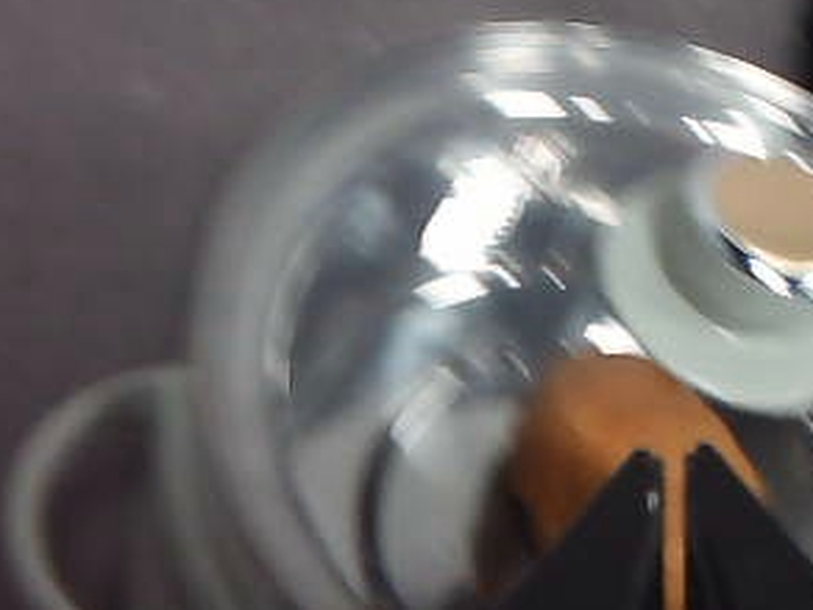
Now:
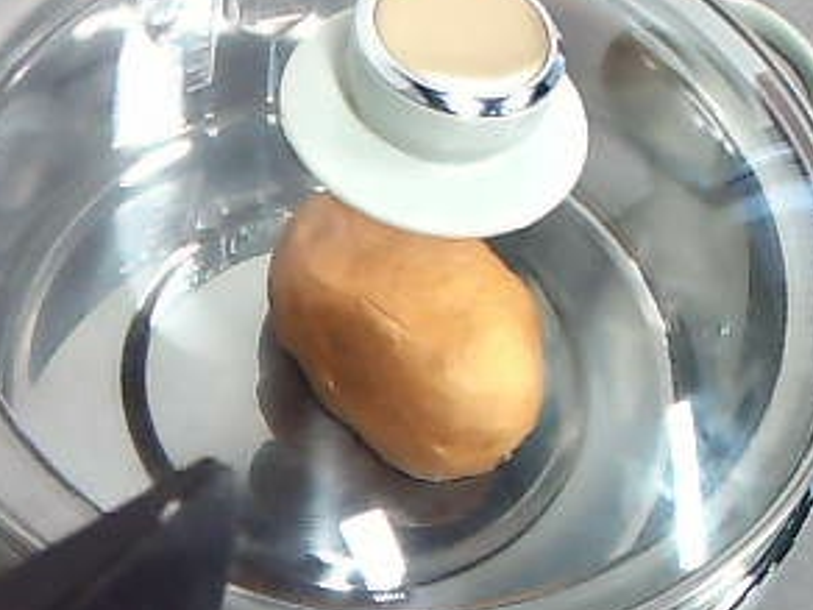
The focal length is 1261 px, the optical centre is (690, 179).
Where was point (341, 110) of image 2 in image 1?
[651, 265]
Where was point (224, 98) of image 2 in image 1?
[518, 249]
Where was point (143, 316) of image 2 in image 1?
[388, 433]
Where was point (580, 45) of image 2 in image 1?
out of view
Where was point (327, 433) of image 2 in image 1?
hidden
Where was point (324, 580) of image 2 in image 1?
out of view
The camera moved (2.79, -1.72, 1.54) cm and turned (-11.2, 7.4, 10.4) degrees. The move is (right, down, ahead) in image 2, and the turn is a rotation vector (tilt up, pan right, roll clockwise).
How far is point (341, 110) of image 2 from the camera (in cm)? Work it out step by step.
Same point in image 1: (651, 265)
Lens distortion: small
Without the rotation = (651, 265) rotated by (11.2, -7.4, -10.4) degrees = (480, 39)
Shift in x = 480 − 341 = 139 px
Pixels from centre = 480 − 690 = -210 px
Depth = (focal length × move right − pixels from centre × move ahead) / shift = (1261 × 2.79 − (-210) × 1.54) / 139 = (3518.19 − (-323.4)) / 139 = 3841.59 / 139 = 27.6 cm
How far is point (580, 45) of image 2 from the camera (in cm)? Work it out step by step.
Same point in image 1: out of view, so can't triangulate
Depth ≈ 39.4 cm
